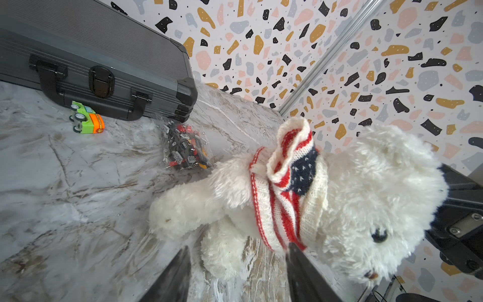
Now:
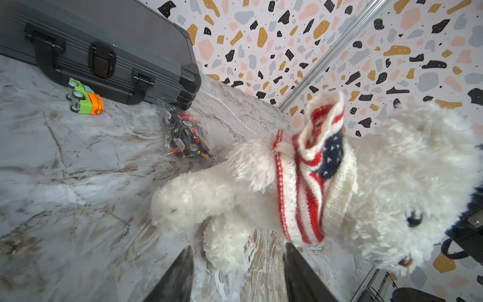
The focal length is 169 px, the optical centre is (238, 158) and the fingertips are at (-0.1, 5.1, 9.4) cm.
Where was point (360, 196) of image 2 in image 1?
[330, 213]
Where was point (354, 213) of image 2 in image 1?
[326, 228]
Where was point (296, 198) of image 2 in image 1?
[272, 213]
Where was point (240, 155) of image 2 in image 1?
[219, 176]
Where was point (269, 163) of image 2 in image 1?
[245, 182]
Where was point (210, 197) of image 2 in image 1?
[200, 208]
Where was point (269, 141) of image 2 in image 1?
[246, 161]
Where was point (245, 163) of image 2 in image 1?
[222, 183]
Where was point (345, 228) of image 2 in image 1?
[318, 241]
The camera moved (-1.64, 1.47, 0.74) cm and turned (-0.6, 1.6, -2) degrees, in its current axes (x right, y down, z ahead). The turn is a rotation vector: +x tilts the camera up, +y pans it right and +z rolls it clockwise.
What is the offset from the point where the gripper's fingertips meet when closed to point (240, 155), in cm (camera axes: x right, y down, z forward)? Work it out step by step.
Match in image 1: (219, 176)
Lens distortion: small, but non-square pixels can throw off triangulation
Depth by eye ≈ 14.3 cm
Right of the camera = (x − centre x) × depth / focal length = (240 − 238) × 14.3 / 169 = 0.2 cm
Down from the camera = (y − centre y) × depth / focal length = (155 − 158) × 14.3 / 169 = -0.3 cm
From the fingertips = (right, down, depth) − fingertips = (0.2, -0.3, 14.3) − (-0.1, 5.1, 9.4) = (0.3, -5.4, 4.9) cm
Would closing now pinch that exact spot? no
